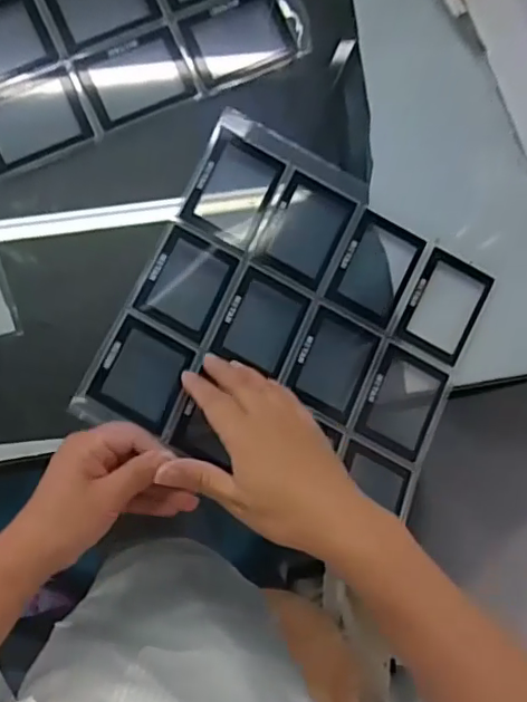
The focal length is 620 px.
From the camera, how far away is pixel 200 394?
1.454 feet

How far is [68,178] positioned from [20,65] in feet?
0.308

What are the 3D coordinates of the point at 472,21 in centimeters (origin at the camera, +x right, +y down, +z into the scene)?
(17.4, -27.4, 64.3)

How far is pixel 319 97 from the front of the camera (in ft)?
1.972

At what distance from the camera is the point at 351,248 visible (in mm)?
574

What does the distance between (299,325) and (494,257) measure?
22.4 centimetres

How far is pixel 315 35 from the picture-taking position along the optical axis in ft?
1.993

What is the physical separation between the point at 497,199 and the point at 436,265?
0.109m

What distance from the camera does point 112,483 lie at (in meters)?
0.407

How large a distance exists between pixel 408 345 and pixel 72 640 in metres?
0.379

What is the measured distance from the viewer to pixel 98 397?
0.427 metres

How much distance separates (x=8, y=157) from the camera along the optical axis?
20.49 inches

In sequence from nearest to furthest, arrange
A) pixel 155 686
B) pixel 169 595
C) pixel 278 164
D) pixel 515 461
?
pixel 155 686
pixel 169 595
pixel 278 164
pixel 515 461

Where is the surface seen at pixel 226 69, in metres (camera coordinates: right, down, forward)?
(-0.036, -0.226, 0.578)

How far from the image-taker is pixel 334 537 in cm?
36.5

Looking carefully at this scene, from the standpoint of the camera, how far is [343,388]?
21.03 inches

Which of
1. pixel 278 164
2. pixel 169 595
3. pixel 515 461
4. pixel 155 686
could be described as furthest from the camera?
pixel 515 461

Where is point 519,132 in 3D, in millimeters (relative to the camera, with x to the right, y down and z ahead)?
(219, -182, 638)

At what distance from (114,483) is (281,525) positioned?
11.8 cm

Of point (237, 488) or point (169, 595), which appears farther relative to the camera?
point (169, 595)

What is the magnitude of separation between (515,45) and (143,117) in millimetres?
327

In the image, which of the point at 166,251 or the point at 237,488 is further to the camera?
the point at 166,251

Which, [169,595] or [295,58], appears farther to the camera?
[295,58]
